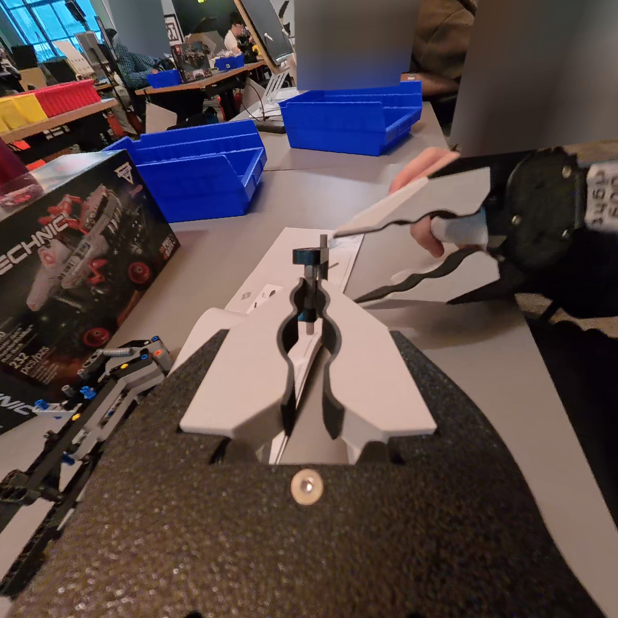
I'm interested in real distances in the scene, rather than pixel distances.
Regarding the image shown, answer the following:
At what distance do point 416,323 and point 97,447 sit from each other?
29.1 cm

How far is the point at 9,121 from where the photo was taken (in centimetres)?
125.6

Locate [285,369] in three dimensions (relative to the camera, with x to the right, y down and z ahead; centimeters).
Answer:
(-0.7, 1.9, 8.0)

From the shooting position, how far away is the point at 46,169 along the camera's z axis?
0.981ft

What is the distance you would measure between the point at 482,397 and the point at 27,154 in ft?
7.188

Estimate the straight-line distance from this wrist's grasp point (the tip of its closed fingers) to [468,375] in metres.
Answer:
0.165

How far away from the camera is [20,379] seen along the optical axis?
21.7cm

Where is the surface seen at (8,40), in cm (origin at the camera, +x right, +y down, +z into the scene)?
(-469.0, -419.7, 404.7)

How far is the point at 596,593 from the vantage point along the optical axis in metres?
0.133

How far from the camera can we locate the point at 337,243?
0.367 meters

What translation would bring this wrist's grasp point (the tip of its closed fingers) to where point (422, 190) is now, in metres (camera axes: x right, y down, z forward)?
(0.069, -0.057, 0.004)

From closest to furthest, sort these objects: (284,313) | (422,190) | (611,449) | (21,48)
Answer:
(284,313), (422,190), (611,449), (21,48)

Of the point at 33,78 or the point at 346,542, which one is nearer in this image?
the point at 346,542

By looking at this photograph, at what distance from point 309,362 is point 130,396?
0.158 m

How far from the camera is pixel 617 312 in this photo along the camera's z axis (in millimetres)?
249

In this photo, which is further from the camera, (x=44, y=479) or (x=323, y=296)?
(x=44, y=479)

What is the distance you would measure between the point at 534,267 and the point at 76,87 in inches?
93.64

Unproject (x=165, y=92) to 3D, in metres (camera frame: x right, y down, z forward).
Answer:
(-1.447, -2.184, 2.616)

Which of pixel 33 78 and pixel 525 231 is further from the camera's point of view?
pixel 33 78

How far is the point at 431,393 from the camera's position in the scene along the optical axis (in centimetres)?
7.3

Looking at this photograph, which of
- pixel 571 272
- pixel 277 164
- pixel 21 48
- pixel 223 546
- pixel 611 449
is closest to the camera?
pixel 223 546

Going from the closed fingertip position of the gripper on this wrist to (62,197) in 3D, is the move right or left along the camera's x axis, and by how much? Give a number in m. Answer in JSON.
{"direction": "left", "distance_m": 0.237}

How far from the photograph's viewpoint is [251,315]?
10.5 cm

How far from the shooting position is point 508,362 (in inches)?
8.71

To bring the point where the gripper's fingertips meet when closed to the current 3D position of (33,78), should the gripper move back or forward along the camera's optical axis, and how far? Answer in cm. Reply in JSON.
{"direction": "forward", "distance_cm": 295.3}

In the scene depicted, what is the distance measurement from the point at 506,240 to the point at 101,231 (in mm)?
382
